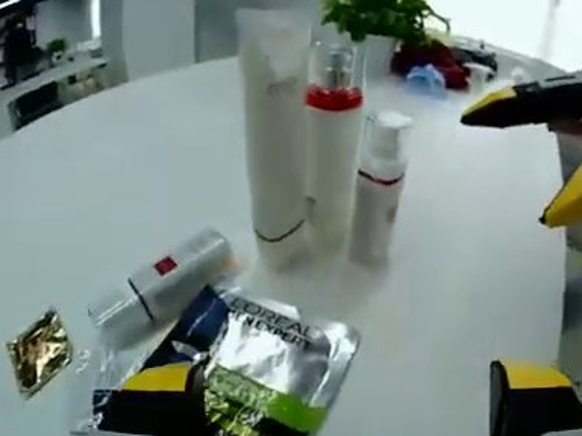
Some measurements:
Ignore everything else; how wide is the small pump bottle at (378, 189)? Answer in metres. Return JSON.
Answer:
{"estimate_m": 0.032}
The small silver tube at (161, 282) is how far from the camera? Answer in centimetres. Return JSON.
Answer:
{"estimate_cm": 19.5}
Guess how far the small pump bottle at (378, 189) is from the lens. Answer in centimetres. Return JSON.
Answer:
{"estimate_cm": 21.5}
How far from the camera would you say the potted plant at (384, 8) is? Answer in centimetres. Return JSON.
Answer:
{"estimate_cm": 74.6}
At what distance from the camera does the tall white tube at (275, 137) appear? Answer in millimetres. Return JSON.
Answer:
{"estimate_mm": 185}
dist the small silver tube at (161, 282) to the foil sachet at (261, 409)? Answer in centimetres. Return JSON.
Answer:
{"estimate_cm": 10.8}
